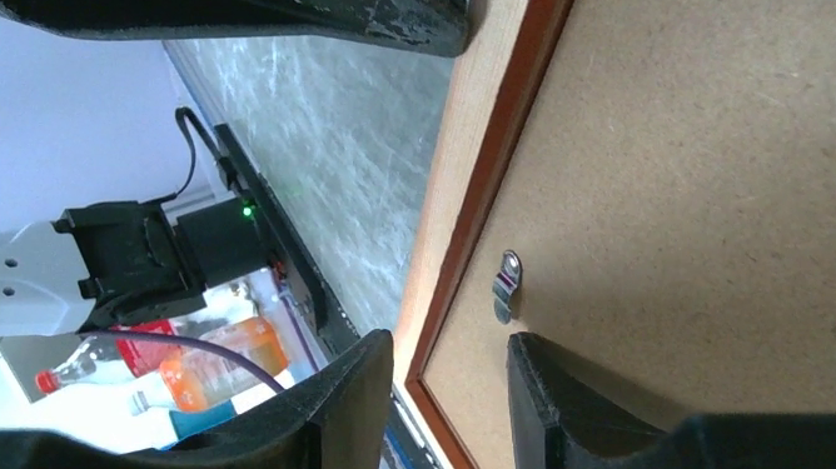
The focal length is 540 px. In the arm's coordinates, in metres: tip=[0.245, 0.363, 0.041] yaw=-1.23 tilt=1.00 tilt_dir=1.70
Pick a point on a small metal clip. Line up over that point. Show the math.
Small metal clip: at (507, 279)
Going straight down, the gripper lands at: (500, 318)
Offset right in the picture ≈ 0.003 m
Offset up in the picture ≈ 0.017 m
Picture right, in the arm's axes = (cos(yaw), sin(yaw)) = (cos(-1.23), sin(-1.23)) = (0.334, -0.942)
Picture up, in the arm's axes = (-sin(yaw), cos(yaw)) = (0.942, 0.334)
Move = offset right * picture right + offset up * picture up = 0.003 * (0.334, -0.942) + 0.017 * (0.942, 0.334) = (0.017, 0.003) m
New position = tip + move = (0.245, 0.363) + (0.017, 0.003) = (0.262, 0.366) m
Length of the move = sqrt(0.017^2 + 0.003^2) = 0.017 m
Lined up already (within 0.02 m)? 0.017 < 0.02, so yes
